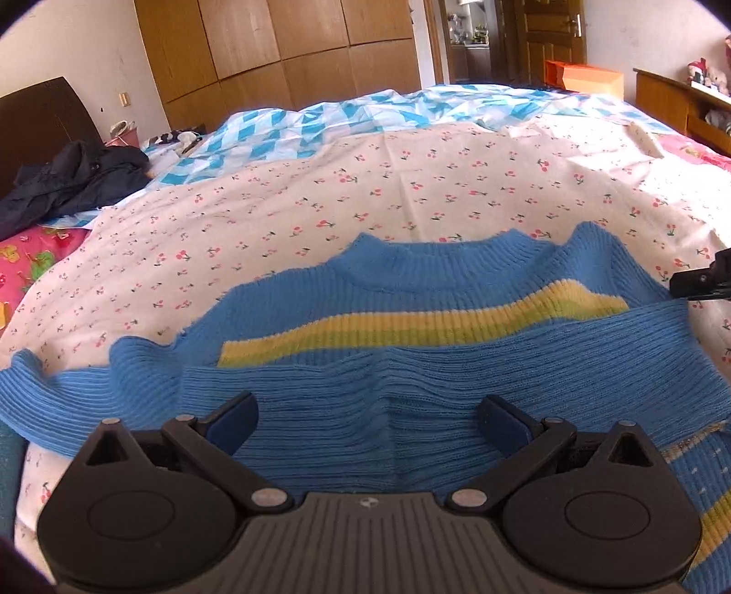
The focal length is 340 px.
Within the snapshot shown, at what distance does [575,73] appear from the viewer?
0.760 meters

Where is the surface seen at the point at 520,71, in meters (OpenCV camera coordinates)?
(1.352, -2.187, 2.228)

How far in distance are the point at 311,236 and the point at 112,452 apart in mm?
273

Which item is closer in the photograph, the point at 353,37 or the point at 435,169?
the point at 435,169

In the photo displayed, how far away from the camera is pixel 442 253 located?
23.5 centimetres

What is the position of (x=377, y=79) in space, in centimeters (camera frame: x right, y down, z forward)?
(5.6, -152.5, 179.9)

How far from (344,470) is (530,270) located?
17.1 cm

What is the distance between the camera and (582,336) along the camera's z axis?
0.156 metres

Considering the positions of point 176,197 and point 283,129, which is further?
point 283,129

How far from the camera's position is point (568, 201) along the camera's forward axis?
293mm

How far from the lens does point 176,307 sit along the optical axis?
269mm

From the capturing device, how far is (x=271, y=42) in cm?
151.3

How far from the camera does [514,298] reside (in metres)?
0.193

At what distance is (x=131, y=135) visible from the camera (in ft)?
3.563

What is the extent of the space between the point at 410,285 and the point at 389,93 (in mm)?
999

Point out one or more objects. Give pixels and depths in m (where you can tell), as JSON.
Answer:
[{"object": "dark jacket", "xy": [69, 183]}, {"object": "orange box", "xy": [585, 78], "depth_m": 0.756}, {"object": "blue-white patterned quilt", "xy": [343, 124], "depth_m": 0.623}, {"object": "small blue knit sweater", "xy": [411, 366], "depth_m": 0.173}, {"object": "cherry-print sheet", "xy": [366, 192], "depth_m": 0.352}]

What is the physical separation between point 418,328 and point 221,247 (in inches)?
9.75

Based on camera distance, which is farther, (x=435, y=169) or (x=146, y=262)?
(x=435, y=169)
